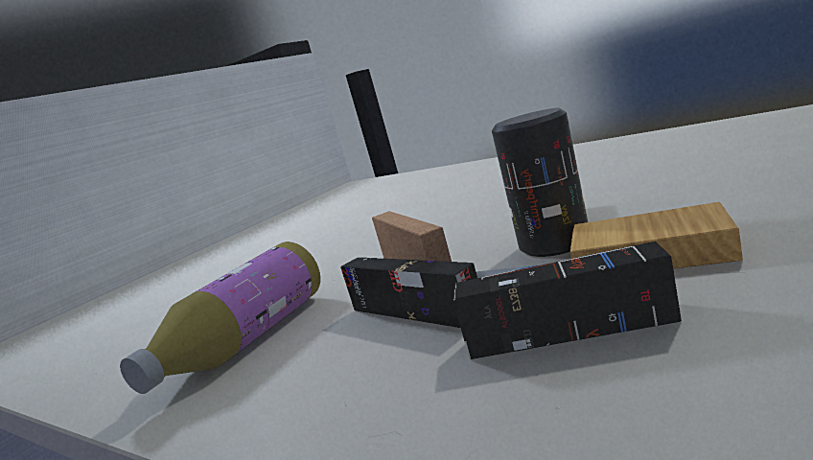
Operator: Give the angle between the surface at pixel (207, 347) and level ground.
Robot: 82°.
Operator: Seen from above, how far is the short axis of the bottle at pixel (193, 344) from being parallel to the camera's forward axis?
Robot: 62°.
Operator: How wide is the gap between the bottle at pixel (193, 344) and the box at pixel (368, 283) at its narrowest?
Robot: 5.5 centimeters.
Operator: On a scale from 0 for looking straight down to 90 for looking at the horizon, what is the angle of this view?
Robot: 76°.
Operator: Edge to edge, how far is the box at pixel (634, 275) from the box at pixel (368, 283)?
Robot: 1.4 centimeters.
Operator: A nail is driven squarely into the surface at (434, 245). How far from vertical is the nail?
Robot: 90°.
